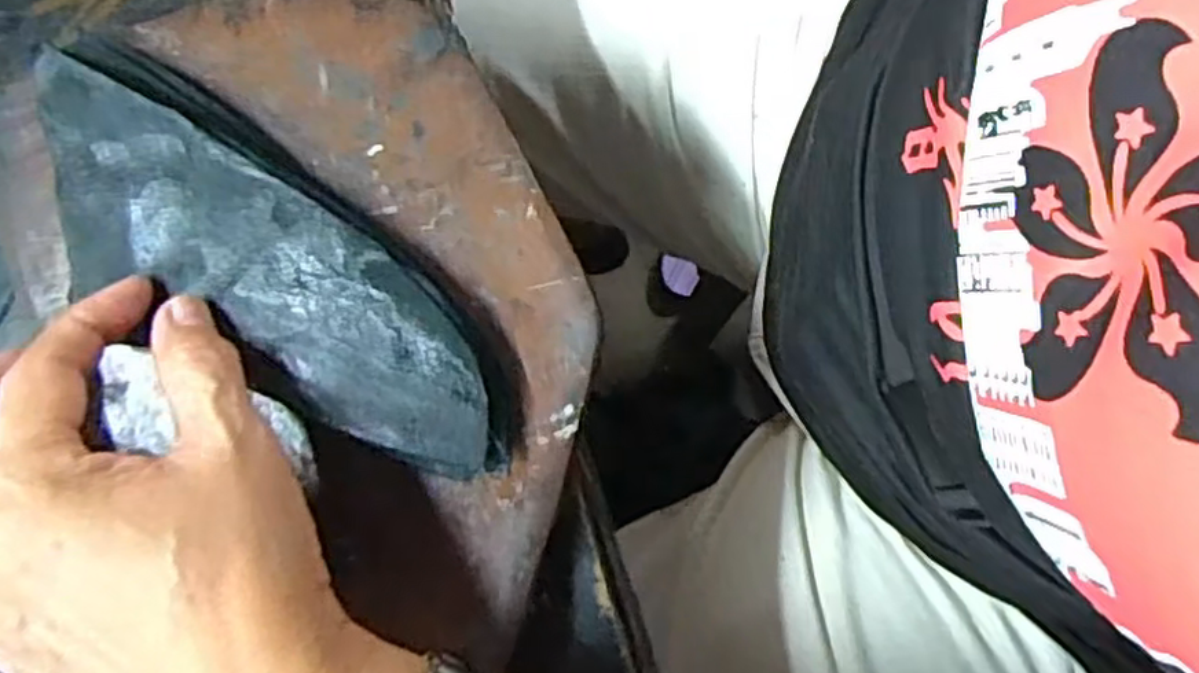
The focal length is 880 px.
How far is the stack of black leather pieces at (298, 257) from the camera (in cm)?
29.0
